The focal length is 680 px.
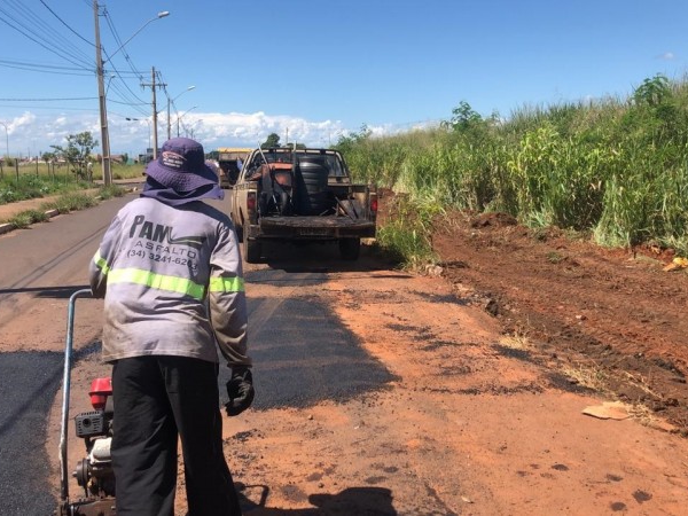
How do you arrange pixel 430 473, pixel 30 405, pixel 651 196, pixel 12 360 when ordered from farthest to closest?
pixel 651 196 > pixel 12 360 > pixel 30 405 > pixel 430 473

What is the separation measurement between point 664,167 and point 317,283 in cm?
578

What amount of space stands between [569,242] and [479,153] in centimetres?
477

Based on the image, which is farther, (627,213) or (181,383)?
(627,213)

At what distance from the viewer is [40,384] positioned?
532cm

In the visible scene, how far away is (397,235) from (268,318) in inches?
166

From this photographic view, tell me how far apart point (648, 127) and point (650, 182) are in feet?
7.52

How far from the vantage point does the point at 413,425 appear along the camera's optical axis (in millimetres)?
4543

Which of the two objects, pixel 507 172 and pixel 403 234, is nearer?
pixel 403 234

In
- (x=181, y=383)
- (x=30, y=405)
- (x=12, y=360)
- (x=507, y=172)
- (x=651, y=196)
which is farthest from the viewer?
(x=507, y=172)

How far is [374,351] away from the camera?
20.3ft

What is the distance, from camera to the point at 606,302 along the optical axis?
8.02 m

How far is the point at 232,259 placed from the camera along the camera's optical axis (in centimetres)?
274

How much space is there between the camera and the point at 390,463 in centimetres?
399

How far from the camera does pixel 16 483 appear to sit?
3752mm

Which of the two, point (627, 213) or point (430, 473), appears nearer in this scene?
point (430, 473)

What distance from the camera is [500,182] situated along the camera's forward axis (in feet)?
49.3

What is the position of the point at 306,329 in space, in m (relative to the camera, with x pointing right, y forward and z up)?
(-0.38, 6.86, -0.73)

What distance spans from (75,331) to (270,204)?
4.49 m

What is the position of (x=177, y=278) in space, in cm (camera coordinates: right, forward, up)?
(-66, 268, -8)

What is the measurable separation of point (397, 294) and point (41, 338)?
167 inches

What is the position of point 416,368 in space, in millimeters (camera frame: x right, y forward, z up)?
(616, 5729, -937)

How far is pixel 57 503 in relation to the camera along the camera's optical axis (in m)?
3.54
